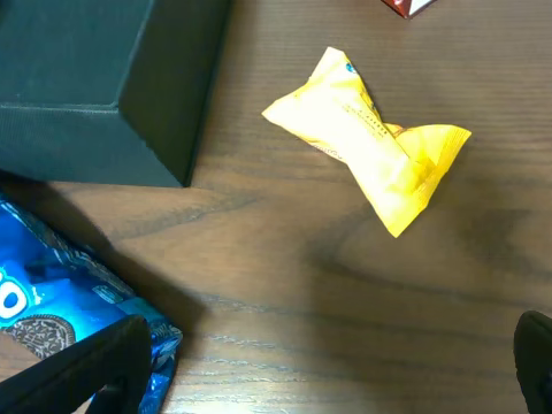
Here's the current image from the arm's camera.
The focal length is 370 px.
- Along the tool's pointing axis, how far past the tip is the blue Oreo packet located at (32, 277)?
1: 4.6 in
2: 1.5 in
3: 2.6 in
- 3: 2.6 in
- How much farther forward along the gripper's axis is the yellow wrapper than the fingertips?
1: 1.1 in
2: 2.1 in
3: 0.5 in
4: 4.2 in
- 4: 4.2 in
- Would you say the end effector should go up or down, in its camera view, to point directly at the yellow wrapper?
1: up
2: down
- 1: up
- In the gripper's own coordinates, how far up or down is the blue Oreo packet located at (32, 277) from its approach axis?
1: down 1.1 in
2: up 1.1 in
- 1: down 1.1 in
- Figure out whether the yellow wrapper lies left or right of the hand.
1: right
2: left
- 1: right
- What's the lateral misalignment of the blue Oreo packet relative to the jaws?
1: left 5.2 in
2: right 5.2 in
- 1: left 5.2 in
